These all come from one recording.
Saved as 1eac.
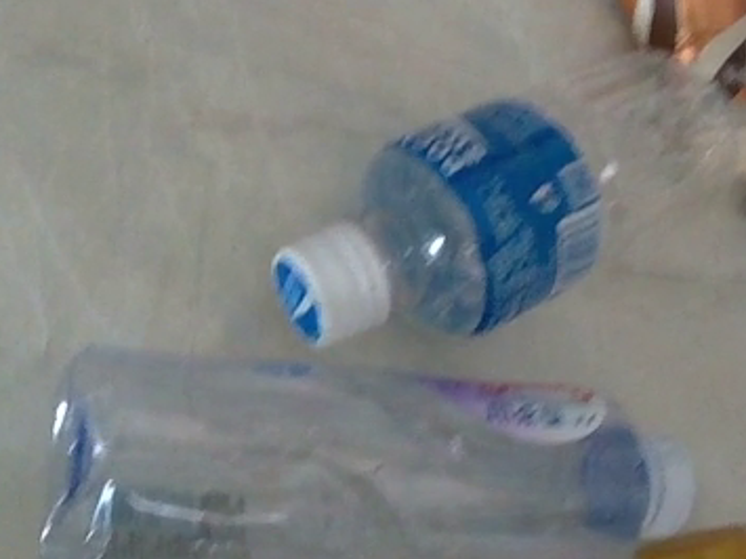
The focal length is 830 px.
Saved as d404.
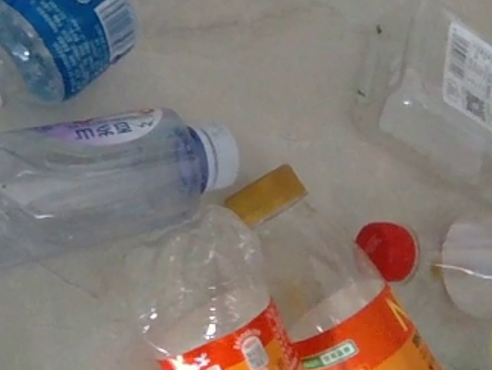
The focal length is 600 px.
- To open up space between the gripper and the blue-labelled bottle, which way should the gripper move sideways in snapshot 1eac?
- Left
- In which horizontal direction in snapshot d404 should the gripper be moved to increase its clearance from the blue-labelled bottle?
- Right
